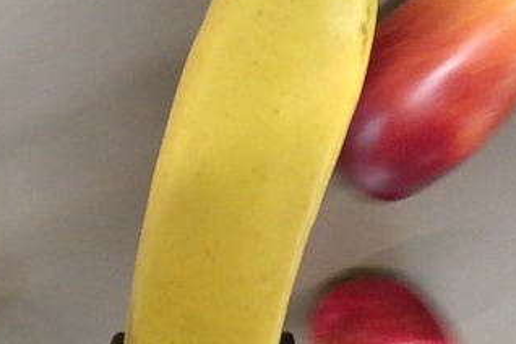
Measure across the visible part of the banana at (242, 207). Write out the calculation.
Real span ≈ 3.3 cm
Edges: (151, 184), (311, 225)
Apparent span = √((311 - 151)² + (225 - 184)²) = 165 px
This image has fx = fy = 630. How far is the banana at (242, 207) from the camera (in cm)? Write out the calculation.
Distance = focal length × real span / apparent span = 630 × 3.3 / 165 = 12.6 cm
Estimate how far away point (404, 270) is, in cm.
34.6
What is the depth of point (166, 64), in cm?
27.4
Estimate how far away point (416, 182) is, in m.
0.259
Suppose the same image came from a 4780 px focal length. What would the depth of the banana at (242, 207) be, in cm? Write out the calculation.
Distance = focal length × real span / apparent span = 4780 × 3.3 / 165 = 95.6 cm
